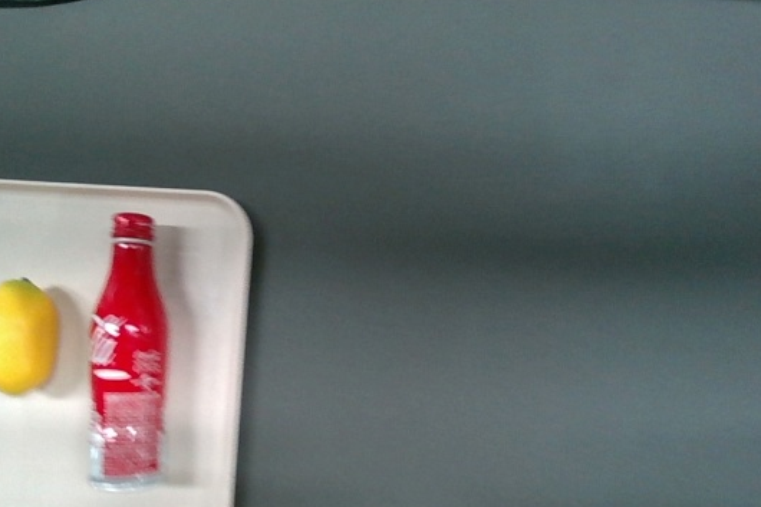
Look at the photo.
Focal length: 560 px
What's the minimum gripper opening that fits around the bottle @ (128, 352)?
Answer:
4.9 cm
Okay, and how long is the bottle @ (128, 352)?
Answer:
18.3 cm
